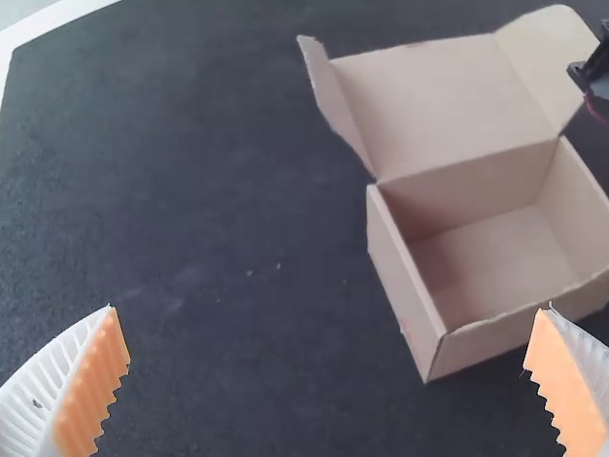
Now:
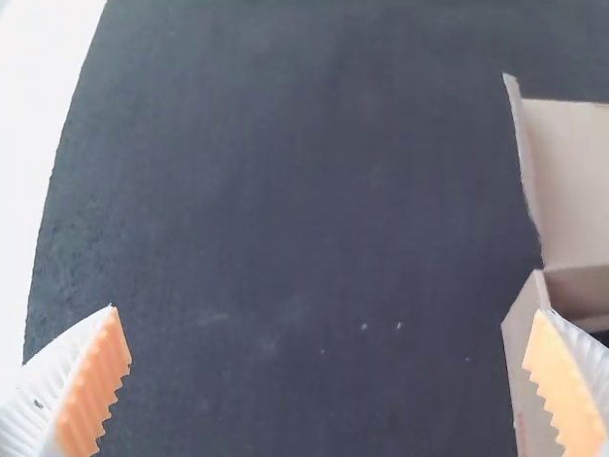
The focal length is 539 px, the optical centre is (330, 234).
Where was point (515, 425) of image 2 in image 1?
[402, 330]
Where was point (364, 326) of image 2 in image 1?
[250, 272]
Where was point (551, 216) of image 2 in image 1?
[376, 141]
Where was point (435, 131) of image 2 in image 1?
[291, 109]
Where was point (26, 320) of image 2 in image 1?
out of view
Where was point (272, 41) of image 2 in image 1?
[149, 68]
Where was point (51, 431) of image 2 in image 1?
on the gripper
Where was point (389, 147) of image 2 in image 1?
[252, 130]
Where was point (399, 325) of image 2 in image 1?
[279, 265]
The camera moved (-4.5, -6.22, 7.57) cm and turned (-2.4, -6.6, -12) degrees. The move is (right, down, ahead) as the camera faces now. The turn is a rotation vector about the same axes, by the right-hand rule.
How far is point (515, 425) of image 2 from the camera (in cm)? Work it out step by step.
In image 1: (402, 330)
Lens distortion: too large to triangulate
Depth by eye ≈ 33.8 cm
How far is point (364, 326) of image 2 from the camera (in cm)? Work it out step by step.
In image 1: (250, 272)
Lens distortion: small
Without the rotation = (250, 272) rotated by (2.4, 6.6, 12) degrees = (309, 238)
Shift in y = 238 − 326 = -88 px
Pixels from centre = 238 − 234 = 4 px
Depth = (focal length × move down − pixels from centre × move ahead) ÷ shift = (539 × (-6.22) − 4 × 7.57) ÷ (-88) = (-3352.58 − 30.28) ÷ (-88) = -3382.86 ÷ (-88) = 38.4 cm
